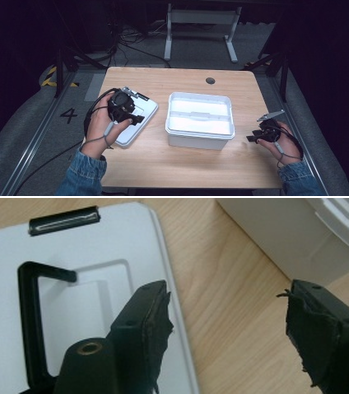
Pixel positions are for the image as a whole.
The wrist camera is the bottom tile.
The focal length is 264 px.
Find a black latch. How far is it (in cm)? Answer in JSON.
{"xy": [63, 219], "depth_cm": 25.9}
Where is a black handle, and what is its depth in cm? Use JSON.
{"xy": [29, 326], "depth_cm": 17.8}
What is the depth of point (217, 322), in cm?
26.6
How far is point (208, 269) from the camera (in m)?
0.279
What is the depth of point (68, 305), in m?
0.243
